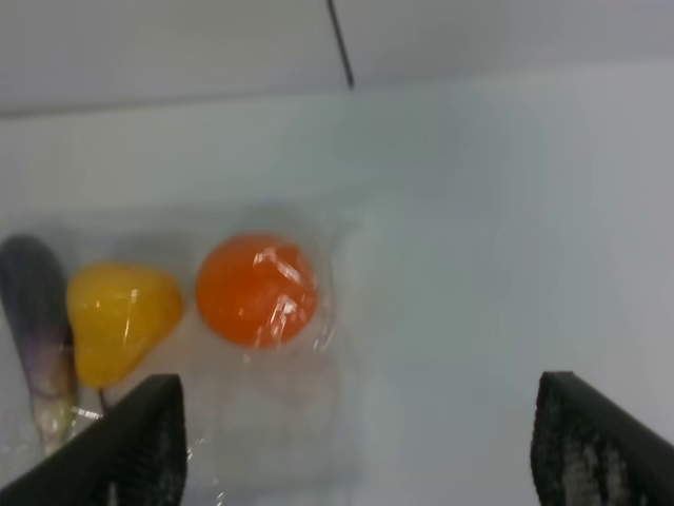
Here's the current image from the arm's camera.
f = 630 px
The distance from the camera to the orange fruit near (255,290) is 0.39 m.
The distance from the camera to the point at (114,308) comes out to 0.41 m.
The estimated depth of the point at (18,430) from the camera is 0.42 m.
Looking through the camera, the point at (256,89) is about 0.53 m away.
